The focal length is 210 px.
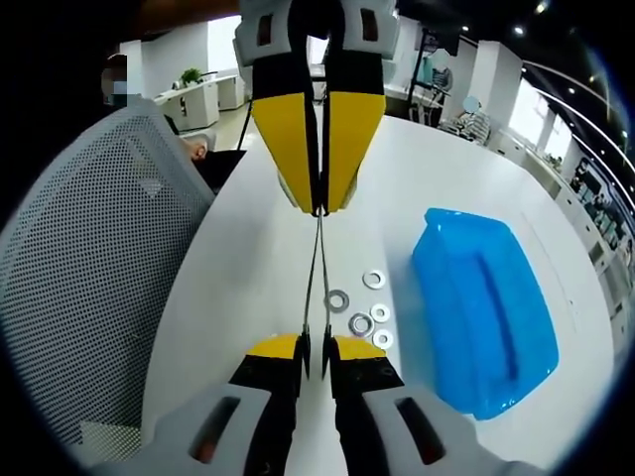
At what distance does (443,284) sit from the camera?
133 millimetres

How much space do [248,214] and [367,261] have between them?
0.131 meters

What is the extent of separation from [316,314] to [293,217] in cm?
10.7

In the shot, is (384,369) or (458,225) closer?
(384,369)

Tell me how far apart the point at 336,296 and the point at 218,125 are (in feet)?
10.858

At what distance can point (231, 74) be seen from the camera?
2.785 m

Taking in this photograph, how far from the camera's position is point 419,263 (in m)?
0.175

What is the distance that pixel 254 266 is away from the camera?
17.2 cm

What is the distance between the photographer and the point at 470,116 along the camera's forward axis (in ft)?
4.583

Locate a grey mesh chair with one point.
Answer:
[89,258]

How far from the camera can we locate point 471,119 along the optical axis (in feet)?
4.569

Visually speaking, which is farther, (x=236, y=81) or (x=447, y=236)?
(x=236, y=81)

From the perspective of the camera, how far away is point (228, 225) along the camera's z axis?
201 millimetres

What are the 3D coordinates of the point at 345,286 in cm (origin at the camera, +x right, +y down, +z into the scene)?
(2.2, 3.6, 16.7)

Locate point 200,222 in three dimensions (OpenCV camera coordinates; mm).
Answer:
(-141, -23, 221)

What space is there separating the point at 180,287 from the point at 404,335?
0.619 feet

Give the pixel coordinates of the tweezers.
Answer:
(310, 288)

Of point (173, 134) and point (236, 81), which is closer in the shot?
point (173, 134)

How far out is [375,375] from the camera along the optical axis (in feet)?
0.222
